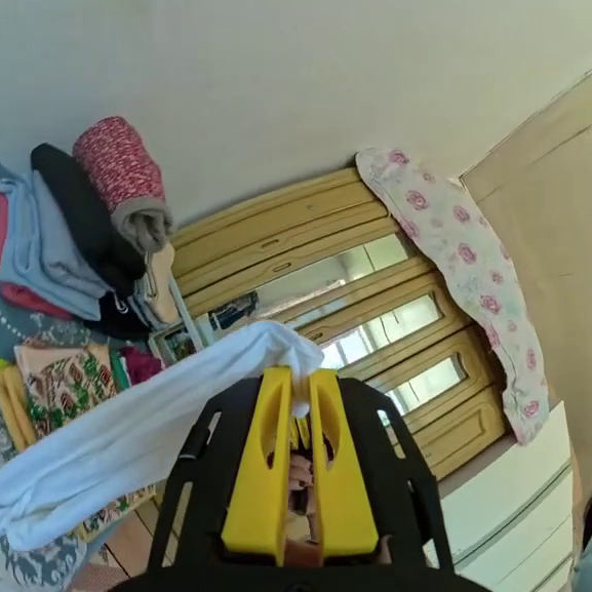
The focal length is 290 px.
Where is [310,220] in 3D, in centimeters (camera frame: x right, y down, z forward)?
(7.6, -41.7, 158.3)

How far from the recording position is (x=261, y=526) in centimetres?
5.2

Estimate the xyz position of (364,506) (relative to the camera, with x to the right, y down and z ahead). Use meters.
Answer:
(0.018, 0.051, 0.057)

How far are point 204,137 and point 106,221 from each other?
0.697 meters

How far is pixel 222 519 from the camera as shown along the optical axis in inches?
2.10

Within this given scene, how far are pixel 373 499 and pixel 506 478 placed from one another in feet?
6.956

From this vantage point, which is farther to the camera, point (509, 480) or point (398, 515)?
point (509, 480)

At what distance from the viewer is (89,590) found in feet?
1.822

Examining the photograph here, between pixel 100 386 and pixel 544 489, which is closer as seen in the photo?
pixel 100 386

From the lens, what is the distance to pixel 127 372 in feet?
2.484

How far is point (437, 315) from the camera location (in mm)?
1604

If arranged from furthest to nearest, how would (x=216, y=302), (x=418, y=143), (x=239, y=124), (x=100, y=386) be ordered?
1. (x=418, y=143)
2. (x=216, y=302)
3. (x=239, y=124)
4. (x=100, y=386)

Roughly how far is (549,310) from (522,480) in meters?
1.465

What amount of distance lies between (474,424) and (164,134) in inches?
84.46

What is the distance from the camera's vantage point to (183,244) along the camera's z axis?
1.487m

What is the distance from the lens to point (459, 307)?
1.590 meters

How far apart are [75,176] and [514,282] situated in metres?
2.268

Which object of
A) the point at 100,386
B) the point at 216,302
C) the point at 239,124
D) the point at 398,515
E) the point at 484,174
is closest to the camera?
the point at 398,515

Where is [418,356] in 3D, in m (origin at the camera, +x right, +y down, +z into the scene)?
(0.688, 0.312, 1.509)

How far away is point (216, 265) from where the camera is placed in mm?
1468

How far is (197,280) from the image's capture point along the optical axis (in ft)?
4.721

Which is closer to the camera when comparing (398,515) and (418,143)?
(398,515)

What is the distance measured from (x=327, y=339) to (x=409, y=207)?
3.063 feet
